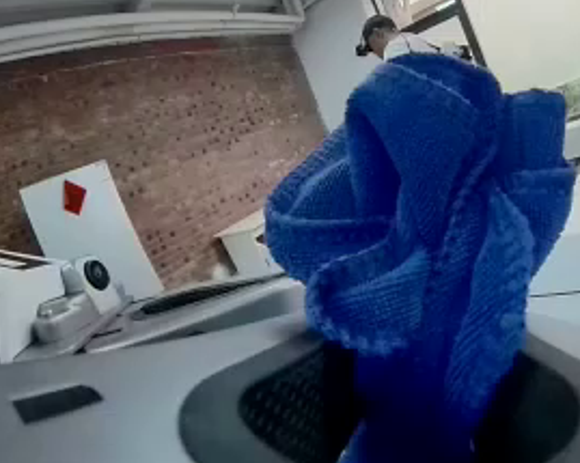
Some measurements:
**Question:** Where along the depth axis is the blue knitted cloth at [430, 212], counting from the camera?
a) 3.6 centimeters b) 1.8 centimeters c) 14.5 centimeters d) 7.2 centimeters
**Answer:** d) 7.2 centimeters

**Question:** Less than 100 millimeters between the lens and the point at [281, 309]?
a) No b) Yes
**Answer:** a) No

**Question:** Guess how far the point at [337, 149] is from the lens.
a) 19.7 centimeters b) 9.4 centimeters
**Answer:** b) 9.4 centimeters

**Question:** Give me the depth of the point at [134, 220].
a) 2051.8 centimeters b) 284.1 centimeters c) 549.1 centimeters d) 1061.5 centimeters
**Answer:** b) 284.1 centimeters

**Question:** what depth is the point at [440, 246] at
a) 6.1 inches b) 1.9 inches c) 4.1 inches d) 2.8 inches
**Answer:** d) 2.8 inches

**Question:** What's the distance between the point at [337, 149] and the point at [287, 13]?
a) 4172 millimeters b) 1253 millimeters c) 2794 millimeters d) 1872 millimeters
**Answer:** a) 4172 millimeters

